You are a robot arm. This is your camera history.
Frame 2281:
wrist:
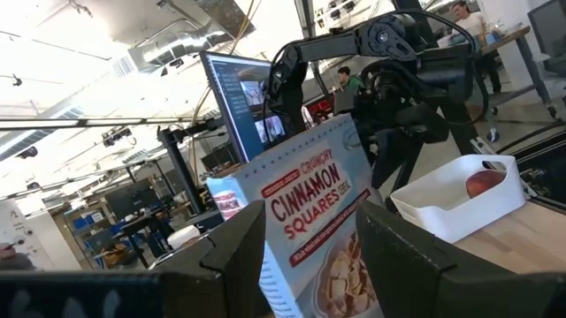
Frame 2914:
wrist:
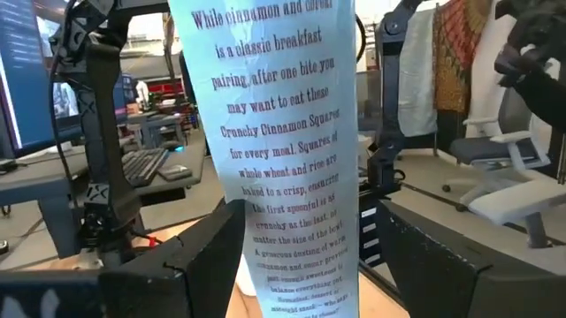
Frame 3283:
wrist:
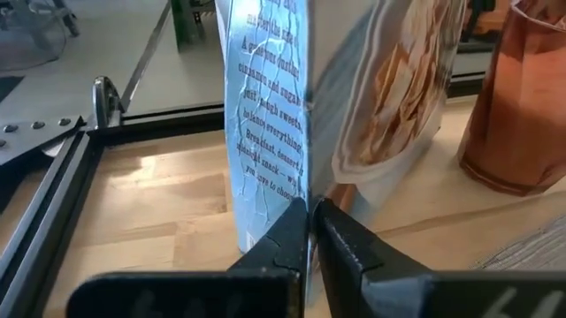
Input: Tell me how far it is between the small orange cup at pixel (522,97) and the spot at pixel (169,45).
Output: They're about 3.08 m apart.
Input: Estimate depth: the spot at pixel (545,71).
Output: It's roughly 0.15 m from the lens.
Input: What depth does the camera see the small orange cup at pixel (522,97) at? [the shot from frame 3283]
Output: Depth: 0.17 m.
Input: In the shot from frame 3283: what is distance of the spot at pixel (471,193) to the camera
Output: I'd say 0.21 m.
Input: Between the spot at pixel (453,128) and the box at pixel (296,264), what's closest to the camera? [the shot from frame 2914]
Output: The box at pixel (296,264) is in front.
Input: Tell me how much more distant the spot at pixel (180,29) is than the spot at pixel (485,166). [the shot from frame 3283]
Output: It's 2.47 m deeper.
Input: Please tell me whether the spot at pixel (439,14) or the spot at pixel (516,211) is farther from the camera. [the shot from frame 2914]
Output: The spot at pixel (439,14) lies farther out.
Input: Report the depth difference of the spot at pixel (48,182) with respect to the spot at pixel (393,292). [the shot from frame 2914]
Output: It's 0.35 m farther away.
